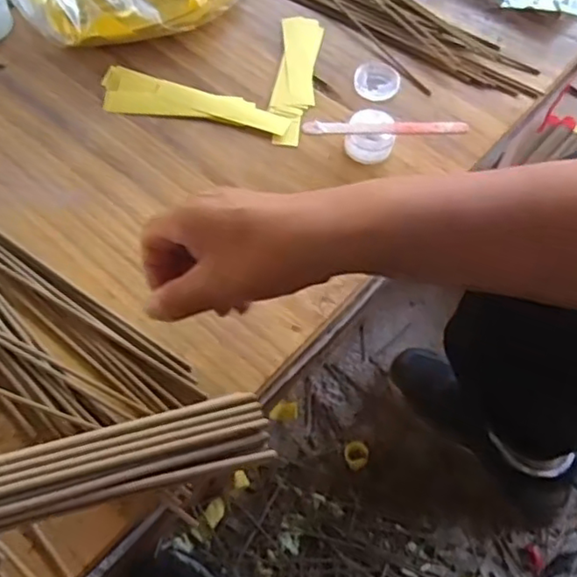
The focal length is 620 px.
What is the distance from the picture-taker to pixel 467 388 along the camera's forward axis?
71.1cm

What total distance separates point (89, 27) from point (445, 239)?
354 millimetres

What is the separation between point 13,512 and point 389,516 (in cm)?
62.4

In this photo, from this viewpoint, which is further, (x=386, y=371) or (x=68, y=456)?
(x=386, y=371)

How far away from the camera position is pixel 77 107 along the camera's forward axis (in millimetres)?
479

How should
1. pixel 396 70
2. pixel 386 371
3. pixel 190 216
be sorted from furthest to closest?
pixel 386 371
pixel 396 70
pixel 190 216

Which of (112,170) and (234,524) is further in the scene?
(234,524)

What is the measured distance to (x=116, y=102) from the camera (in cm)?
48.3

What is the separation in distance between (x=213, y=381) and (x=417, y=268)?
0.144 meters

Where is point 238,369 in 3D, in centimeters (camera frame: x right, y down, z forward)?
(-3.1, 4.8, 38.3)

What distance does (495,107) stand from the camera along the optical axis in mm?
505

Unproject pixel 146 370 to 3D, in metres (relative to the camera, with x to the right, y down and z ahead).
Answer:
(-0.085, 0.049, 0.375)

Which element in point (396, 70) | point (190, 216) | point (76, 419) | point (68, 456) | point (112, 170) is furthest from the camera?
point (396, 70)

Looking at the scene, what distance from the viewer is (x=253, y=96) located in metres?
0.494

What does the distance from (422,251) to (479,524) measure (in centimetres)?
57.4

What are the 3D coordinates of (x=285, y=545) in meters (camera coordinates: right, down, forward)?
(-0.004, 0.288, 0.734)

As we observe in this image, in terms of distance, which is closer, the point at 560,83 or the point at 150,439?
the point at 150,439

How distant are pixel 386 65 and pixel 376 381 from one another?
45.3 cm

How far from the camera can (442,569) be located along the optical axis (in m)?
0.739

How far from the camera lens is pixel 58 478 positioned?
21.2cm

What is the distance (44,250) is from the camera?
16.21 inches

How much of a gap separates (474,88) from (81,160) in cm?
32.4

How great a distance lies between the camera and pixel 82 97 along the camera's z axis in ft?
1.590
